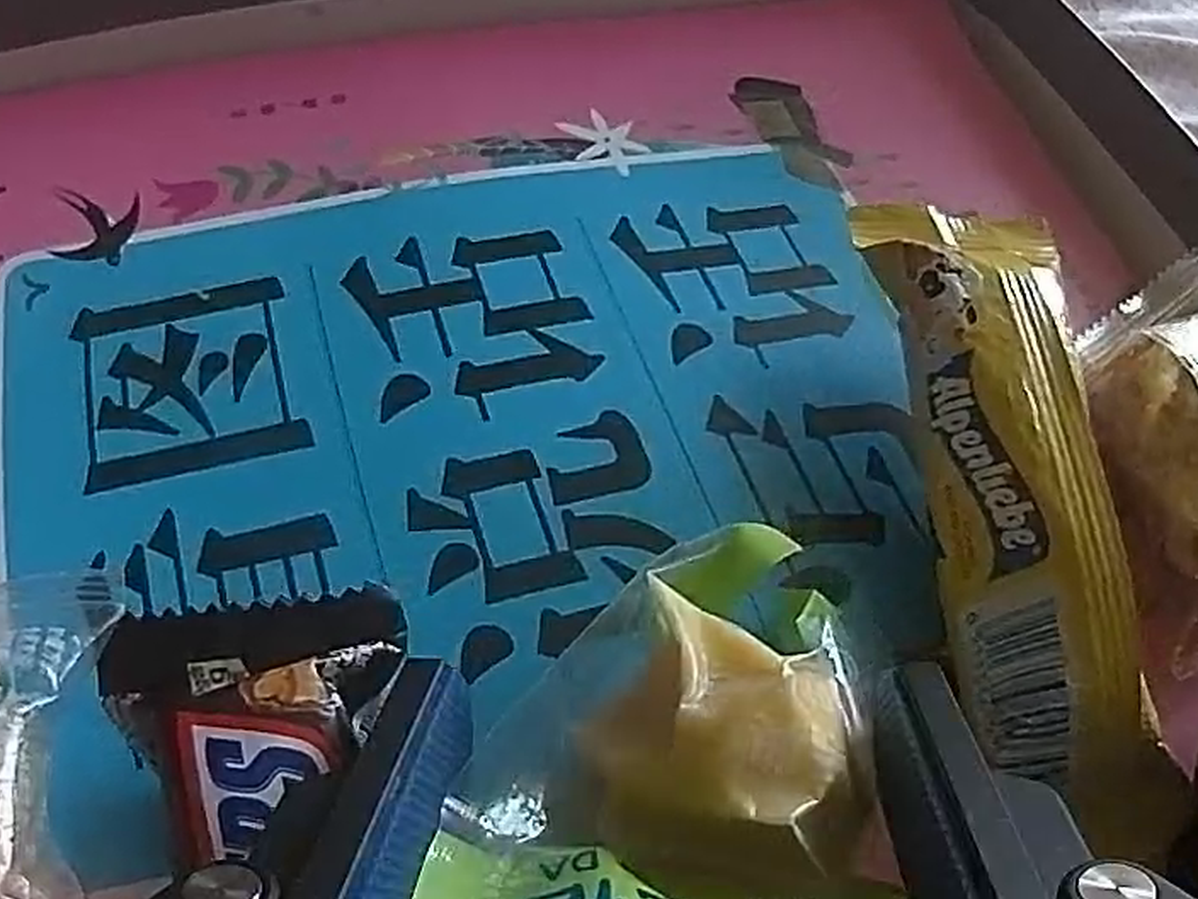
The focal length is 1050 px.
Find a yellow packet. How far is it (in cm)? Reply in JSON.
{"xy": [1038, 606], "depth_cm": 13.5}
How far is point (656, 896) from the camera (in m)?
0.096
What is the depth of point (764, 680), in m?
0.109
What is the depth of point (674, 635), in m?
0.113
